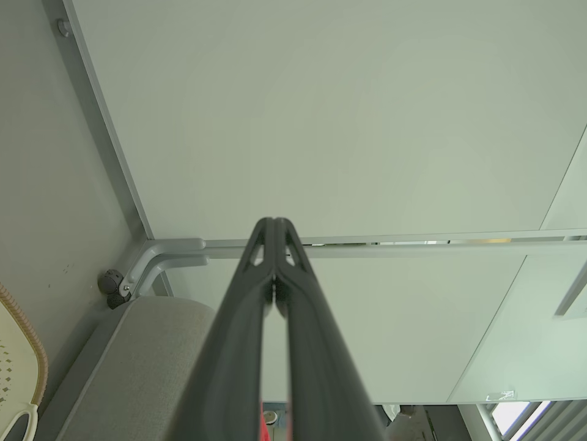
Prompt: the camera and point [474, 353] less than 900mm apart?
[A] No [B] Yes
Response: [A]

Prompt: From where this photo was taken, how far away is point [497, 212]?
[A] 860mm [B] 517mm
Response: [A]

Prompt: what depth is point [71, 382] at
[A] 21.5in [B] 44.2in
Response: [A]

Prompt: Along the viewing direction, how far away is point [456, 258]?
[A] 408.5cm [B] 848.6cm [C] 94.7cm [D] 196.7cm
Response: [C]

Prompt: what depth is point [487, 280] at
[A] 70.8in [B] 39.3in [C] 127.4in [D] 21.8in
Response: [B]

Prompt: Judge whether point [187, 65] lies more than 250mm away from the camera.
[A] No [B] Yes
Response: [B]

